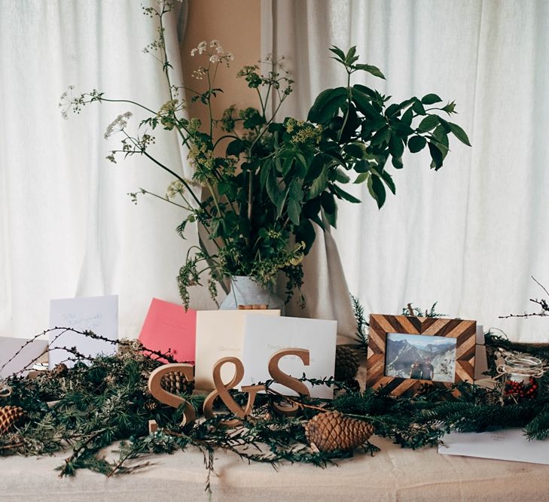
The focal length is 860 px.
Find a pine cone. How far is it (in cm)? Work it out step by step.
Location: (337, 432)
Opposite edges: (305, 431), (373, 432)
Span in pixels = √((373 − 305)² + (432 − 431)²) = 68 px
Real span ≈ 11.9 cm
Distance = focal length × real span / span in pixels = 860 × 11.9 / 68 = 150.5 cm
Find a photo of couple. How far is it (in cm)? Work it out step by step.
Location: (420, 357)
Opposite edges: (385, 353), (455, 361)
Span in pixels = √((455 − 385)² + (361 − 353)²) = 70 px
Real span ≈ 14.1 cm
Distance = focal length × real span / span in pixels = 860 × 14.1 / 70 = 173.2 cm
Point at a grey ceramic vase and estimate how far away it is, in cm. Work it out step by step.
Location: (250, 295)
Opposite edges: (229, 291), (283, 301)
Span in pixels = √((283 − 229)² + (301 − 291)²) = 55 px
Real span ≈ 12.4 cm
Distance = focal length × real span / span in pixels = 860 × 12.4 / 55 = 193.9 cm
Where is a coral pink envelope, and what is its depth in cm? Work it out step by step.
Location: (169, 330)
Opposite edges: (150, 302), (193, 361)
Span in pixels = √((193 − 150)² + (361 − 302)²) = 73 px
Real span ≈ 16.7 cm
Distance = focal length × real span / span in pixels = 860 × 16.7 / 73 = 196.7 cm
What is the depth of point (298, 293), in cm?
225.3
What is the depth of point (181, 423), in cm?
157.8
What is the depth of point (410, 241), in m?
2.348
